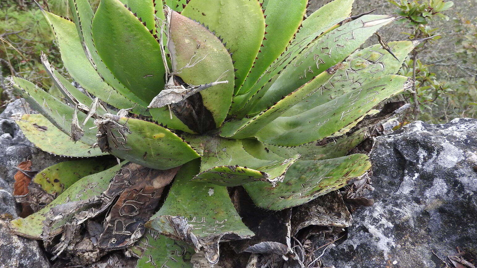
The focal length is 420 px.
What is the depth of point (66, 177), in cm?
76.7
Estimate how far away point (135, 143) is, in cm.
56.5
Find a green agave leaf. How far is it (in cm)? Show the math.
Pixel: (328, 87)
Opposite edges: (225, 136), (412, 45)
Span in the image = √((412 - 225)² + (136 - 45)²) = 208 px
Physical span ≈ 34.5 cm
Depth = focal length · physical span / span in the image = 420 · 34.5 / 208 = 69.7 cm
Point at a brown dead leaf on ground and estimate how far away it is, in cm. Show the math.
Pixel: (22, 179)
Opposite edges: (19, 195), (27, 159)
Span in the image = √((27 - 19)² + (195 - 159)²) = 37 px
Physical span ≈ 6.9 cm
Depth = focal length · physical span / span in the image = 420 · 6.9 / 37 = 78.3 cm
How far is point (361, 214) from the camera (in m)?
0.633
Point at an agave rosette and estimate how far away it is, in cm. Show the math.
Pixel: (204, 96)
Opposite edges: (13, 224), (392, 17)
Span in the image = √((392 - 13)² + (224 - 17)²) = 432 px
Physical span ≈ 65.1 cm
Depth = focal length · physical span / span in the image = 420 · 65.1 / 432 = 63.3 cm
